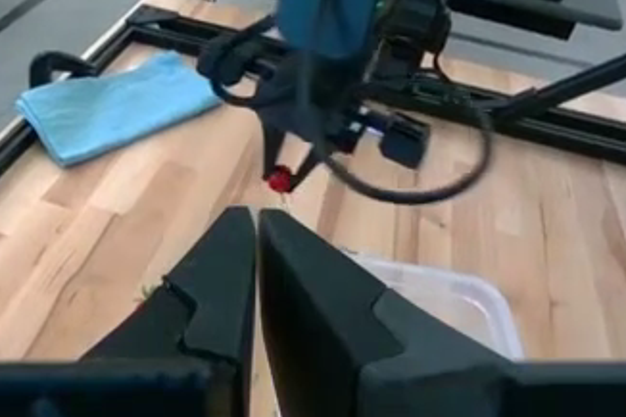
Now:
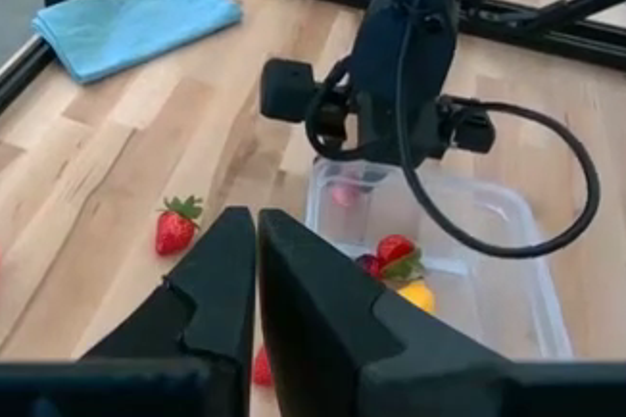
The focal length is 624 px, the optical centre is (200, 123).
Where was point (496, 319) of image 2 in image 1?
out of view
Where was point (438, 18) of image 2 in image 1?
moved
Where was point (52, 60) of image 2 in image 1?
[35, 142]
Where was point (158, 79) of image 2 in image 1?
[139, 162]
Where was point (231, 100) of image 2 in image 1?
[212, 184]
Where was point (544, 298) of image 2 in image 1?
hidden
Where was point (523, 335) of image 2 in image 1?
out of view
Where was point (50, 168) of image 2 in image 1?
[28, 254]
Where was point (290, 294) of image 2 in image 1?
on the gripper
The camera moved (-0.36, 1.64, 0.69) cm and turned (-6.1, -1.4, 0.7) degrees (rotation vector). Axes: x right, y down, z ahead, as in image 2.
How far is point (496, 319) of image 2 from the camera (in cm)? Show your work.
In image 1: out of view, so can't triangulate
Depth by eye: about 42.9 cm
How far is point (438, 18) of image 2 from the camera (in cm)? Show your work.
In image 1: it moved, so can't triangulate
Depth by eye: about 33.2 cm
